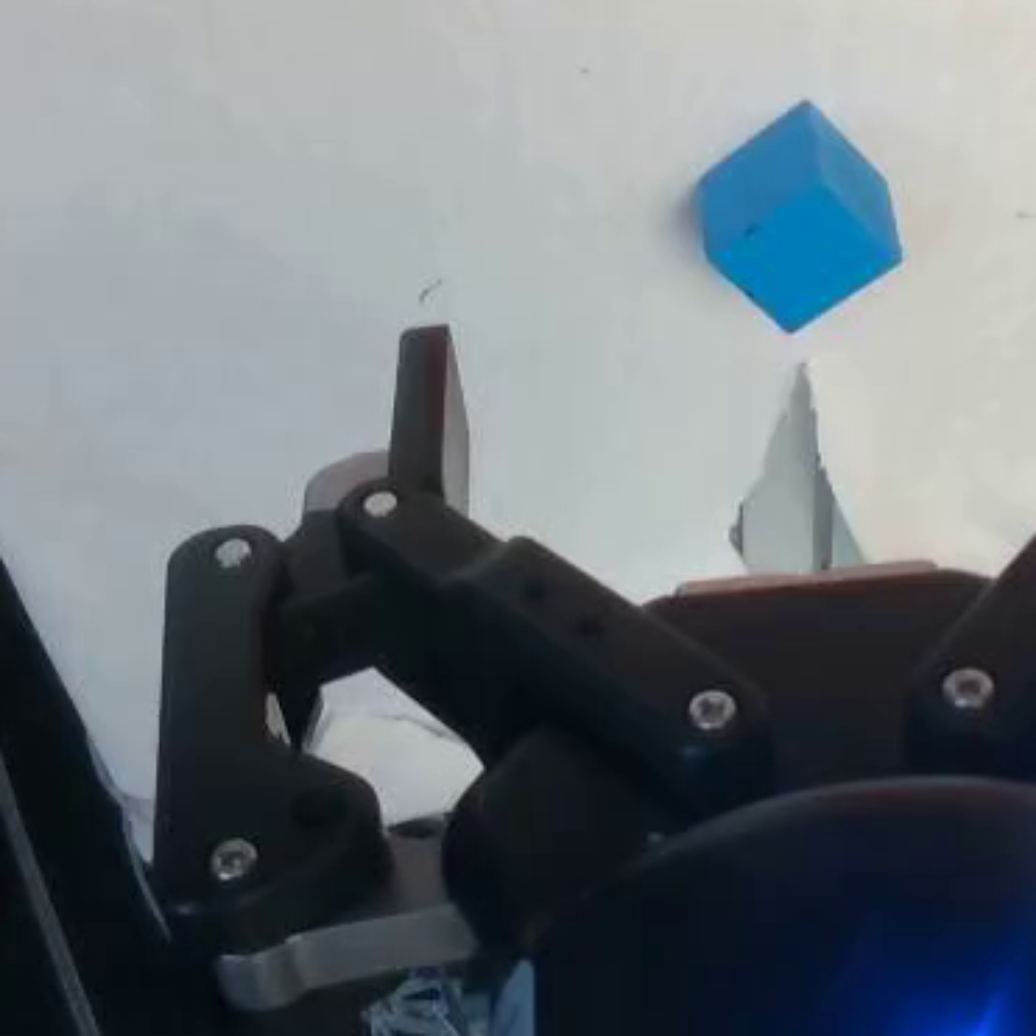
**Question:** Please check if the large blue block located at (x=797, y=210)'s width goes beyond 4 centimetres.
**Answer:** yes

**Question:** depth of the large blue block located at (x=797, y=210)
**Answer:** 57 centimetres

